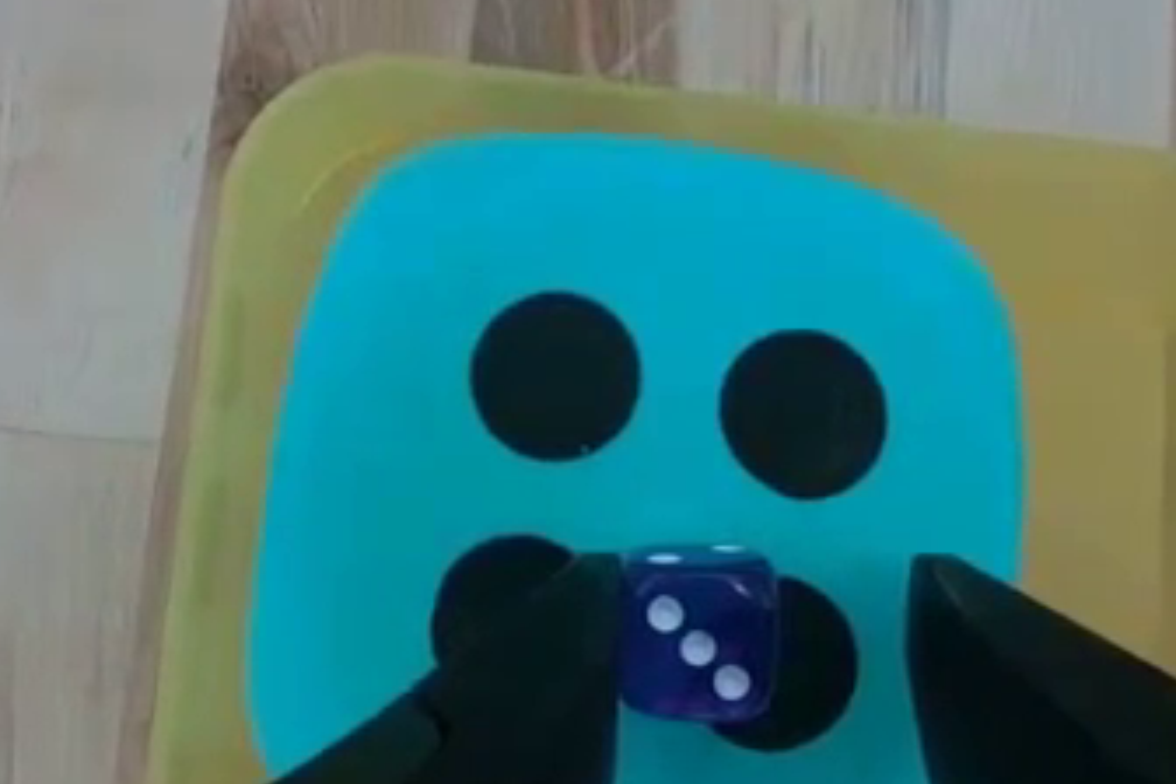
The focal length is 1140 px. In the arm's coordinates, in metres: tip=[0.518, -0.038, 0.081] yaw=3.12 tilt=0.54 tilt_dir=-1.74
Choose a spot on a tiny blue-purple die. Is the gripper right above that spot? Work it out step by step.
Tiny blue-purple die: pixel (701, 631)
Where the gripper would land: (774, 595)
Gap right in the picture ≈ -0.008 m
Gap up in the picture ≈ -0.003 m
Picture right, in the arm's axes = (cos(yaw), sin(yaw)) = (cos(3.12), sin(3.12)) = (-1.000, 0.022)
Picture up, in the arm's axes = (-sin(yaw), cos(yaw)) = (-0.022, -1.000)
Move = gap right · picture right + gap up · picture up = -0.008 · (-1.000, 0.022) + (-0.003) · (-0.022, -1.000) = (0.008, 0.003) m
Goal = tip + move = (0.518, -0.038) + (0.008, 0.003) = (0.526, -0.035) m
Distance to move = √(0.008² + 0.003²) = 0.009 m
Lined up (within 0.02 m)? 0.009 < 0.02, so yes
